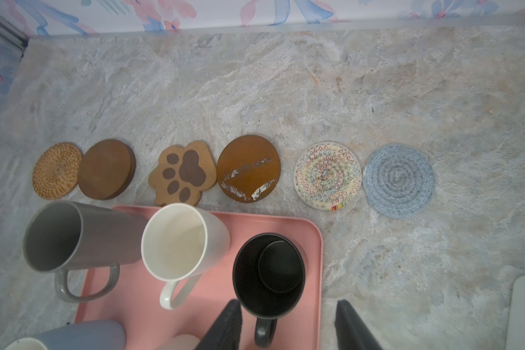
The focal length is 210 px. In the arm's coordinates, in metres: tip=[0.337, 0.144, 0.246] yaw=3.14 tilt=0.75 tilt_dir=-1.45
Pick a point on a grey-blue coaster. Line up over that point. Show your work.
Grey-blue coaster: pixel (398, 181)
Where the gripper would land: (309, 273)
Error right in the picture ≈ 0.140 m
Error up in the picture ≈ 0.128 m
Picture right, in the arm's axes = (cos(yaw), sin(yaw)) = (cos(3.14), sin(3.14)) = (-1.000, 0.002)
Picture up, in the arm's axes = (-sin(yaw), cos(yaw)) = (-0.002, -1.000)
Move = error right * picture right + error up * picture up = 0.140 * (-1.000, 0.002) + 0.128 * (-0.002, -1.000) = (-0.140, -0.128) m
Target = tip + move = (0.337, 0.144) + (-0.140, -0.128) = (0.197, 0.016) m
Distance to move = sqrt((-0.140)^2 + (-0.128)^2) = 0.190 m
Lined up already (within 0.02 m)? 0.190 >= 0.02, so no
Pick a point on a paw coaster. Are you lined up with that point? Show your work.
Paw coaster: pixel (183, 176)
Where the gripper would land: (309, 273)
Error right in the picture ≈ -0.220 m
Error up in the picture ≈ 0.148 m
Picture right, in the arm's axes = (cos(yaw), sin(yaw)) = (cos(3.14), sin(3.14)) = (-1.000, 0.002)
Picture up, in the arm's axes = (-sin(yaw), cos(yaw)) = (-0.002, -1.000)
Move = error right * picture right + error up * picture up = -0.220 * (-1.000, 0.002) + 0.148 * (-0.002, -1.000) = (0.220, -0.148) m
Target = tip + move = (0.337, 0.144) + (0.220, -0.148) = (0.557, -0.004) m
Distance to move = sqrt(0.220^2 + (-0.148)^2) = 0.265 m
Lined up (within 0.02 m)? 0.265 >= 0.02, so no
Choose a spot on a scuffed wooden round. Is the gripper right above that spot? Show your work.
Scuffed wooden round: pixel (249, 167)
Where the gripper would land: (309, 273)
Error right in the picture ≈ -0.099 m
Error up in the picture ≈ 0.157 m
Picture right, in the arm's axes = (cos(yaw), sin(yaw)) = (cos(3.14), sin(3.14)) = (-1.000, 0.002)
Picture up, in the arm's axes = (-sin(yaw), cos(yaw)) = (-0.002, -1.000)
Move = error right * picture right + error up * picture up = -0.099 * (-1.000, 0.002) + 0.157 * (-0.002, -1.000) = (0.099, -0.157) m
Target = tip + move = (0.337, 0.144) + (0.099, -0.157) = (0.436, -0.013) m
Distance to move = sqrt(0.099^2 + (-0.157)^2) = 0.186 m
Lined up (within 0.02 m)? 0.186 >= 0.02, so no
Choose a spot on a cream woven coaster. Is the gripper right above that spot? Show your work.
Cream woven coaster: pixel (328, 176)
Where the gripper would land: (309, 273)
Error right in the picture ≈ 0.032 m
Error up in the picture ≈ 0.139 m
Picture right, in the arm's axes = (cos(yaw), sin(yaw)) = (cos(3.14), sin(3.14)) = (-1.000, 0.002)
Picture up, in the arm's axes = (-sin(yaw), cos(yaw)) = (-0.002, -1.000)
Move = error right * picture right + error up * picture up = 0.032 * (-1.000, 0.002) + 0.139 * (-0.002, -1.000) = (-0.032, -0.139) m
Target = tip + move = (0.337, 0.144) + (-0.032, -0.139) = (0.305, 0.005) m
Distance to move = sqrt((-0.032)^2 + (-0.139)^2) = 0.143 m
Lined up (within 0.02 m)? 0.143 >= 0.02, so no
